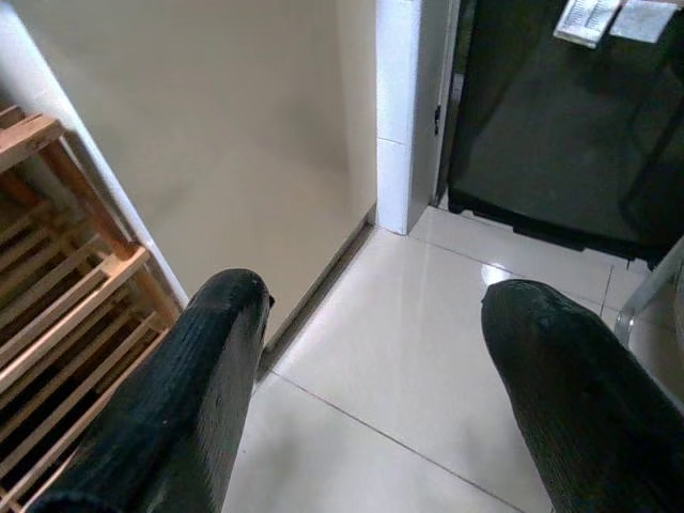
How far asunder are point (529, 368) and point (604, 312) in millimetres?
978

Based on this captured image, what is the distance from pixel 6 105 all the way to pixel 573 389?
1.767ft

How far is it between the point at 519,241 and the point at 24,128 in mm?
973

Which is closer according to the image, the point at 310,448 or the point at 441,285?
the point at 310,448

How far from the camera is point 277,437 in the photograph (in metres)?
0.820

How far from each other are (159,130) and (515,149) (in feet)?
2.448

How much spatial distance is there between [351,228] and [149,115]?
1.903ft

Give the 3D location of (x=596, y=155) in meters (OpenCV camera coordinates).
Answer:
(0.503, -0.188, 0.847)

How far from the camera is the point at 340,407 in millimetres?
845

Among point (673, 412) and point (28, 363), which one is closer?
point (673, 412)

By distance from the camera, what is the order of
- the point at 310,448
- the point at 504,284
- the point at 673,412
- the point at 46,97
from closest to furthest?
the point at 673,412 < the point at 504,284 < the point at 46,97 < the point at 310,448

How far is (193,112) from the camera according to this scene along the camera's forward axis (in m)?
0.478

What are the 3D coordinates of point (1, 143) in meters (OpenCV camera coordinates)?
(-0.292, -0.092, 0.370)

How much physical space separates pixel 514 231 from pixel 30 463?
1.035 m

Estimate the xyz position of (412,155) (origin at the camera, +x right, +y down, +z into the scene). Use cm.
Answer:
(14.6, -19.8, 89.7)

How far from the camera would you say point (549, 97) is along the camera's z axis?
0.826 m

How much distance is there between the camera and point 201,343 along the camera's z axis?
2.64 inches

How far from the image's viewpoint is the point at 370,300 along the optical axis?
97.9 centimetres

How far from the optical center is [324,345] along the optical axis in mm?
924

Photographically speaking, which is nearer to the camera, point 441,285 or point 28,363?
point 28,363

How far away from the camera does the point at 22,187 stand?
1.813ft

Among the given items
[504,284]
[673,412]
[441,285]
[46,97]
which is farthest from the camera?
[441,285]

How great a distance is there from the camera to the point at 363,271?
40.39 inches
